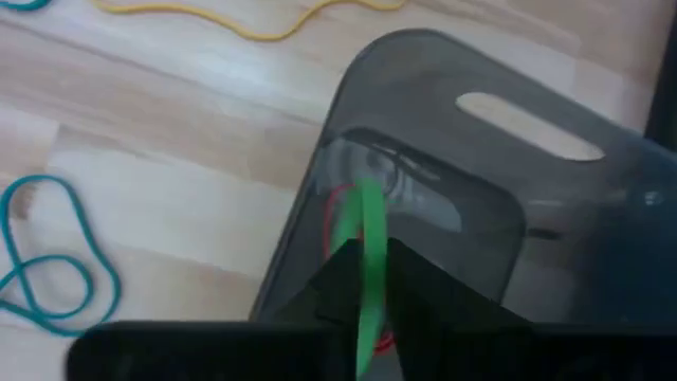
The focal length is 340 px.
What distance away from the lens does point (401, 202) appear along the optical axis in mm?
177

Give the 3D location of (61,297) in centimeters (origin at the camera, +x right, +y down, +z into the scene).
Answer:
(-12.4, 4.6, 15.0)

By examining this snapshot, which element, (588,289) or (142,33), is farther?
(588,289)

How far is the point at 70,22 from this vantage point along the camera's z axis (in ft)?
0.491

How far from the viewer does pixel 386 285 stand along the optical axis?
3.79 inches

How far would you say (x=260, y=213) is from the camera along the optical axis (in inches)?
6.52

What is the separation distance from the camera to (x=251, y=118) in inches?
6.47

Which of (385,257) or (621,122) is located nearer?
(385,257)

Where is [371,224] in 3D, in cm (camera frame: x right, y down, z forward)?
(0.9, 0.9, 9.8)

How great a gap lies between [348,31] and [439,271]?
5.40 inches

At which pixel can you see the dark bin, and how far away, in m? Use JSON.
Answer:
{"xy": [465, 180], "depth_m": 0.185}

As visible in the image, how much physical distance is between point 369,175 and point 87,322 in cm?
14.6

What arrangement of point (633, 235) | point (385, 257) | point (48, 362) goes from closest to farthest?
1. point (385, 257)
2. point (48, 362)
3. point (633, 235)

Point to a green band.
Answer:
[367,266]

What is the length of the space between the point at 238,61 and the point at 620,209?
0.223 meters

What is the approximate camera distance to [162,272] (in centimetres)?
15.8

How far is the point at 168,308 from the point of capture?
15.8cm

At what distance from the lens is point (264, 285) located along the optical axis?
166mm

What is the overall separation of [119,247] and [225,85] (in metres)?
0.089
